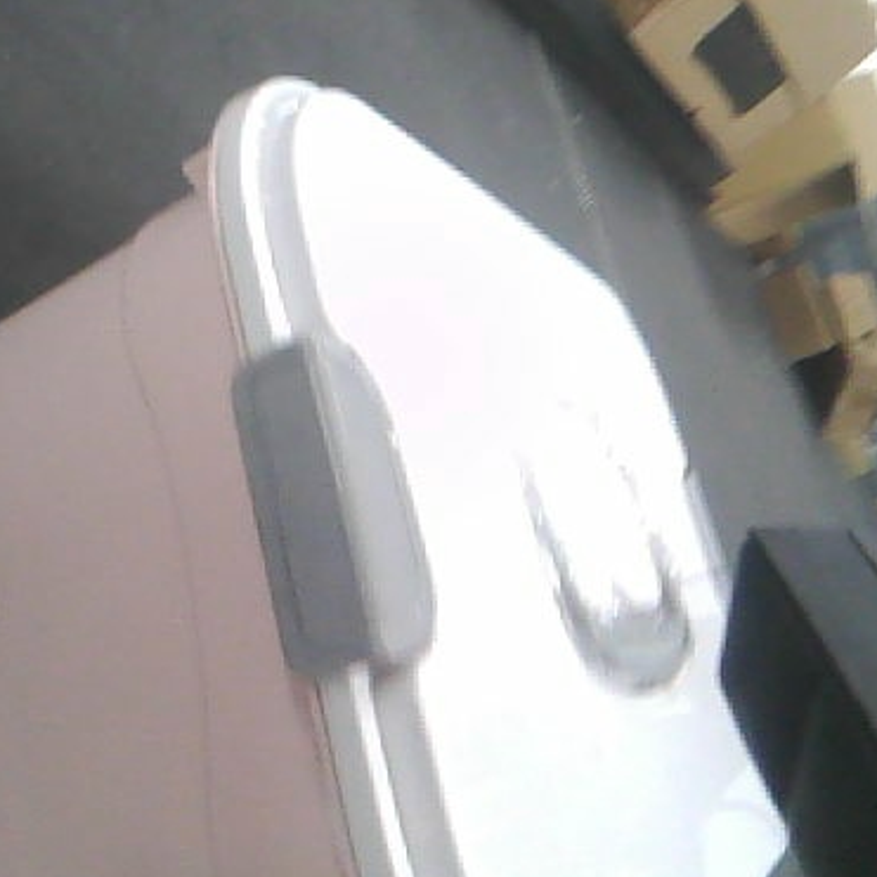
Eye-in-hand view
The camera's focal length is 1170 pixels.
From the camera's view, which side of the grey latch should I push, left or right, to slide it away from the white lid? Right
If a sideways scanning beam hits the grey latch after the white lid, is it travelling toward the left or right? Left
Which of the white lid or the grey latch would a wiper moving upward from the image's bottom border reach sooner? The white lid
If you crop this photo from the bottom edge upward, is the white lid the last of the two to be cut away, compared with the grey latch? No
